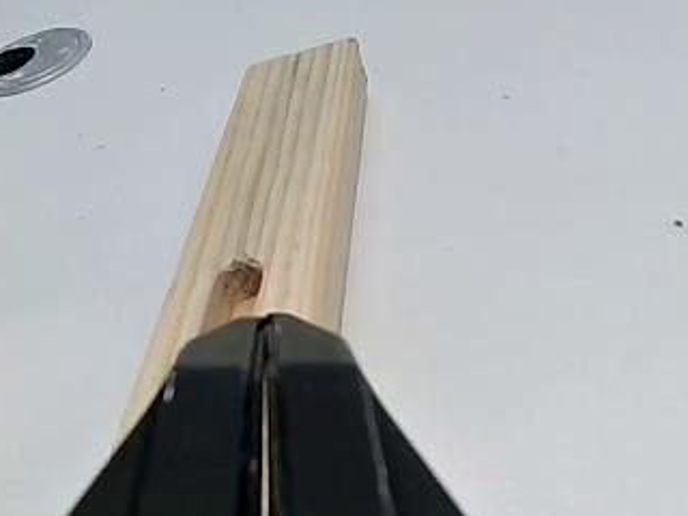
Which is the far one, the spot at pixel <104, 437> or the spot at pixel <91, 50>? spot at pixel <91, 50>
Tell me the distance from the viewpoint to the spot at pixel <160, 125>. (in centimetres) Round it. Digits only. 23
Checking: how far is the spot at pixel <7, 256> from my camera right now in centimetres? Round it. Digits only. 19
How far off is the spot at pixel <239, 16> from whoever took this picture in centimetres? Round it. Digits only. 28
